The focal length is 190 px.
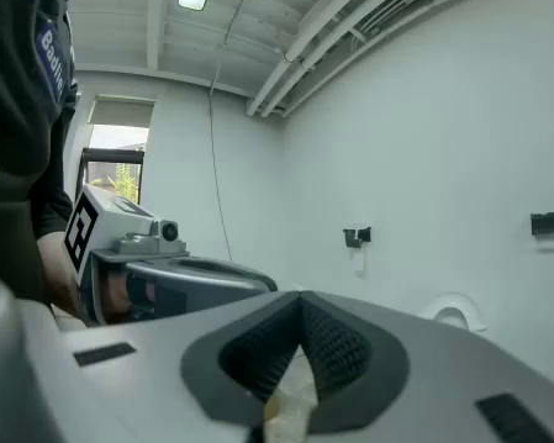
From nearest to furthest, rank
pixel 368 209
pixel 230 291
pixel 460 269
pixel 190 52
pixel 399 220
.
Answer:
pixel 230 291 → pixel 460 269 → pixel 399 220 → pixel 368 209 → pixel 190 52

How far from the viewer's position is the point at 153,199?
1.702 meters

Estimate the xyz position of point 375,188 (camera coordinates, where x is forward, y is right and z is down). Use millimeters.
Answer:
(1226, 720, -233)

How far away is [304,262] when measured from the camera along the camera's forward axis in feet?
6.591

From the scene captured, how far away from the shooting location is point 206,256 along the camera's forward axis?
1.899 metres

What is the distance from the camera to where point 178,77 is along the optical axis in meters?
1.620

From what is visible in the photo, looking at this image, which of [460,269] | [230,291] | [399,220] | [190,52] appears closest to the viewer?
[230,291]

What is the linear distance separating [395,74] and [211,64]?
1.943 meters

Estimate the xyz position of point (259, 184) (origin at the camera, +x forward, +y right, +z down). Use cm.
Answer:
(218.2, -21.0, -43.8)

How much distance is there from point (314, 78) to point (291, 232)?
6.048ft

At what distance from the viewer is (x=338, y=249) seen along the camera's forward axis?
5.154 feet

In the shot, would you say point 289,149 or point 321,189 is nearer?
point 321,189

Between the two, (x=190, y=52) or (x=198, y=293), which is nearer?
(x=198, y=293)

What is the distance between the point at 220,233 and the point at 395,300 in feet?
5.595

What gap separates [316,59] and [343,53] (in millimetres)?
380

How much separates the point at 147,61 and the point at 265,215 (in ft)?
7.348

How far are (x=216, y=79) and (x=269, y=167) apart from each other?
4.045ft

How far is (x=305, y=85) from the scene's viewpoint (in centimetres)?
186.4

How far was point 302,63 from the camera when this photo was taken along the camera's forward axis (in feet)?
4.336

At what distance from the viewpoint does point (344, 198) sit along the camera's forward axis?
58.61 inches

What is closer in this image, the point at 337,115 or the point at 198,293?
the point at 198,293

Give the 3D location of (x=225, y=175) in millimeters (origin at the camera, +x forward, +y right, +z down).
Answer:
(2026, -589, -504)

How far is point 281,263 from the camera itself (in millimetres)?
2228
